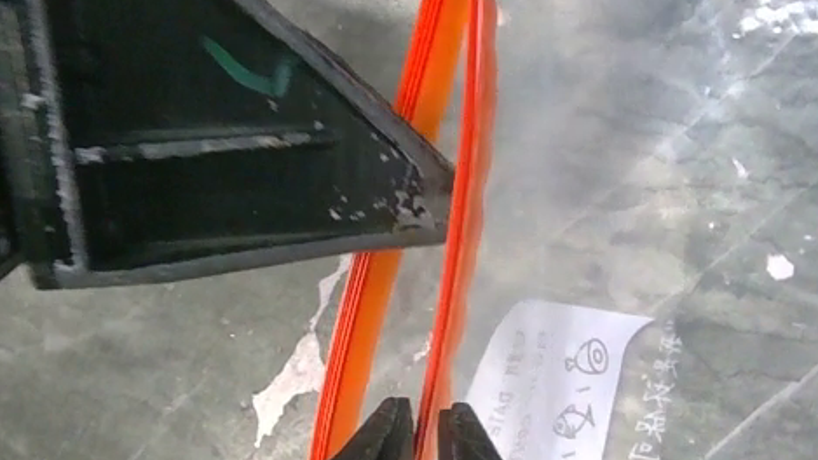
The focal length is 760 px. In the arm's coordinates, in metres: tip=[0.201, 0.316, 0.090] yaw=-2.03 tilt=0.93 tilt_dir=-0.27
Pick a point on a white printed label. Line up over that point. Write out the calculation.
White printed label: at (545, 385)
Going straight down, the gripper lands at: (501, 396)
Gap right in the picture ≈ 0.013 m
Gap up in the picture ≈ 0.003 m
Picture right, in the arm's axes = (cos(yaw), sin(yaw)) = (cos(-2.03), sin(-2.03)) = (-0.443, -0.896)
Picture up, in the arm's axes = (-sin(yaw), cos(yaw)) = (0.896, -0.443)
Move = gap right × picture right + gap up × picture up = 0.013 × (-0.443, -0.896) + 0.003 × (0.896, -0.443) = (-0.003, -0.013) m
New position = tip + move = (0.201, 0.316) + (-0.003, -0.013) = (0.198, 0.303) m
Distance to move = √((-0.003)² + (-0.013)²) = 0.013 m
Already lined up (within 0.02 m)? 0.013 < 0.02, so yes
